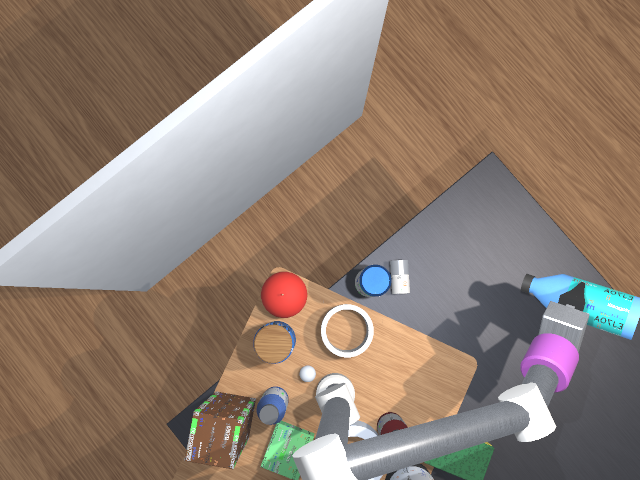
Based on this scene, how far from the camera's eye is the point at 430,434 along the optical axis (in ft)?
2.209

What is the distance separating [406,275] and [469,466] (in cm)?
35.1

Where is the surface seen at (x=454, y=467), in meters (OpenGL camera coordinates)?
(0.236, -0.399, -1.040)

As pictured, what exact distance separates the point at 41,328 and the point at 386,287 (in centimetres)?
118.2

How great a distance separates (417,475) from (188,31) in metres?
1.419

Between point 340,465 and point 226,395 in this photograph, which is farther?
point 226,395

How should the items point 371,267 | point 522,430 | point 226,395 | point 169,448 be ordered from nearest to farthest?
point 522,430, point 371,267, point 226,395, point 169,448

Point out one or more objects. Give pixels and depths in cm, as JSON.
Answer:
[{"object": "can", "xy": [373, 281], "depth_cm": 97.4}]

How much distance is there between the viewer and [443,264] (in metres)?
1.111

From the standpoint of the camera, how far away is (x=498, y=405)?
2.437 feet

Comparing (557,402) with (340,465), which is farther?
(557,402)

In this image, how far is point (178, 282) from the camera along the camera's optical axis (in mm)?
1719

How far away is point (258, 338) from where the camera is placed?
0.994 meters

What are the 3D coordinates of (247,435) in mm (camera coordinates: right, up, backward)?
(-127, -342, -1036)

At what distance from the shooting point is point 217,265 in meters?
1.724

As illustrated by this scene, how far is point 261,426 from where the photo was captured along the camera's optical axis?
1.082m

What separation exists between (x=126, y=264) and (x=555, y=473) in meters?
0.972

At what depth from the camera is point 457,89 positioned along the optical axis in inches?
69.93
